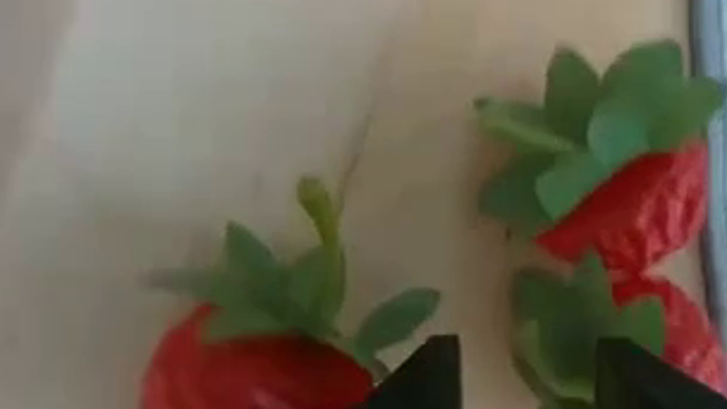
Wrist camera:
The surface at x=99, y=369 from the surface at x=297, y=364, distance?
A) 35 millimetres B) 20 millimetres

A

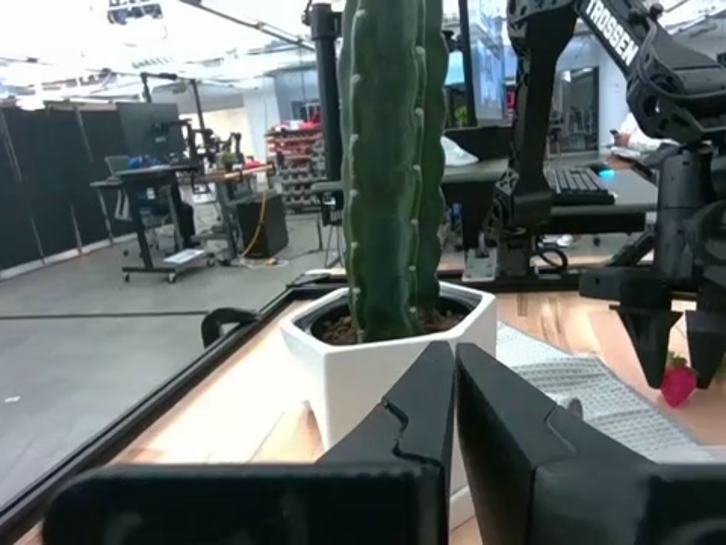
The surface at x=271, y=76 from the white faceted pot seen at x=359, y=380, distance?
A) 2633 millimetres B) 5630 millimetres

B

